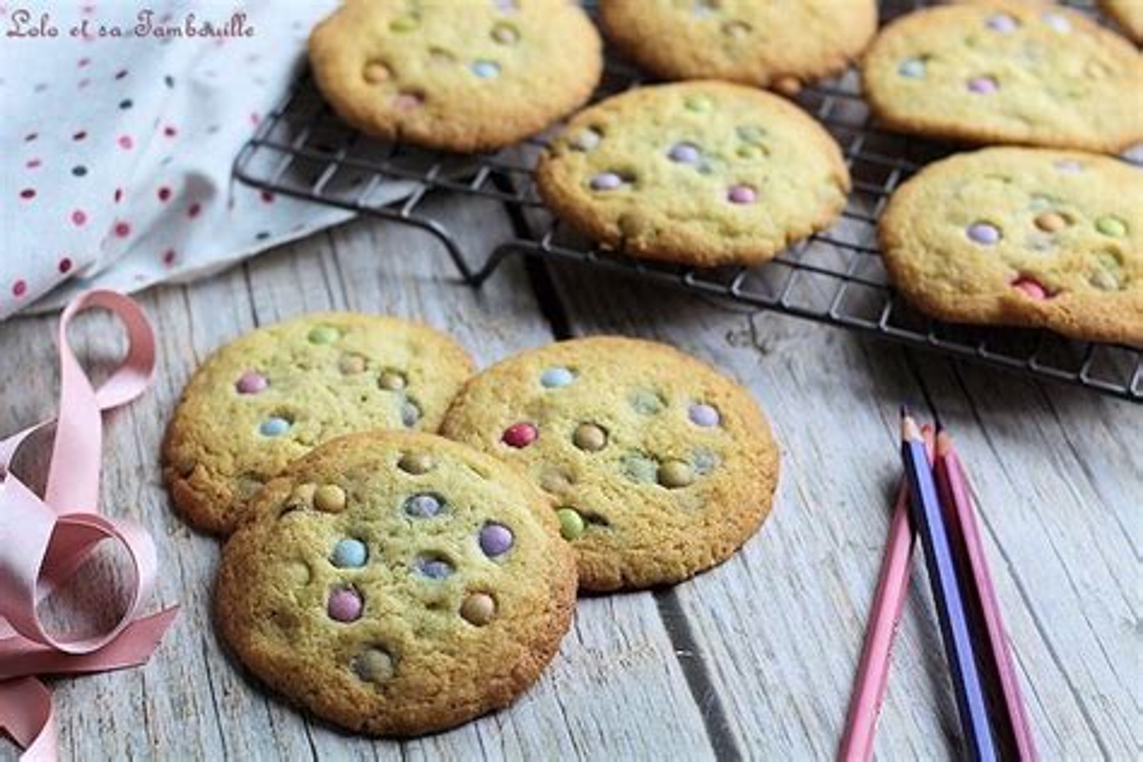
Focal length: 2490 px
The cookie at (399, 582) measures 87 millimeters across.
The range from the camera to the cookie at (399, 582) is 610 millimeters.
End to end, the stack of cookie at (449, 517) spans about 149 millimeters.
